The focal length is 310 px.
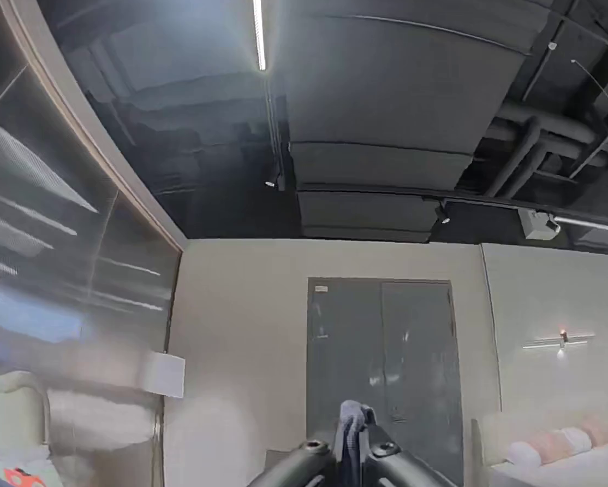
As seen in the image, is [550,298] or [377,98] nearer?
[377,98]

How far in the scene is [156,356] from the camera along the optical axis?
192.6 cm

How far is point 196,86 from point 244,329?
2225 mm

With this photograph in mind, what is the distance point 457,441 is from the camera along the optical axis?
7.082ft

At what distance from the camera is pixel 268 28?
1.273m

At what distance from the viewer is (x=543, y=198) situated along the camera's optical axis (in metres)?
3.226

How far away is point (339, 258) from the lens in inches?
121.52

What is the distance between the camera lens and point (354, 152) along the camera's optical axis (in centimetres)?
213.4

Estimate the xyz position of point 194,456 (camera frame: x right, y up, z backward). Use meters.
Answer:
(-1.069, -1.815, -2.245)

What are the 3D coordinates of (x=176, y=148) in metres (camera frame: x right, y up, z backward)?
(-1.517, 1.129, -3.427)

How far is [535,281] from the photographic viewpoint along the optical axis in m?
2.790

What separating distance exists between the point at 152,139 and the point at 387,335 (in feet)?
10.814

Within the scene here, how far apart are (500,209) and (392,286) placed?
1.829 m

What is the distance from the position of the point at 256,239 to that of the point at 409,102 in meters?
2.100

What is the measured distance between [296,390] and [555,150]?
3.650m

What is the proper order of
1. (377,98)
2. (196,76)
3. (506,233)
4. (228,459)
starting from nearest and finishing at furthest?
1. (377,98)
2. (196,76)
3. (228,459)
4. (506,233)

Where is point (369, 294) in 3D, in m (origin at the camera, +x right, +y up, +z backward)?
(0.621, -0.482, -2.894)

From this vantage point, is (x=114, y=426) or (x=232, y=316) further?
(x=232, y=316)

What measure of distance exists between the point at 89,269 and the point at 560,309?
4.432m

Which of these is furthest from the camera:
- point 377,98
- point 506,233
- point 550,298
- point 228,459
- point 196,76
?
point 506,233

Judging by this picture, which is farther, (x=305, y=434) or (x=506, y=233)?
(x=506, y=233)

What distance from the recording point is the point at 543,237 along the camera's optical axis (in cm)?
303.1

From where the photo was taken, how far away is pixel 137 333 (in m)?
2.318
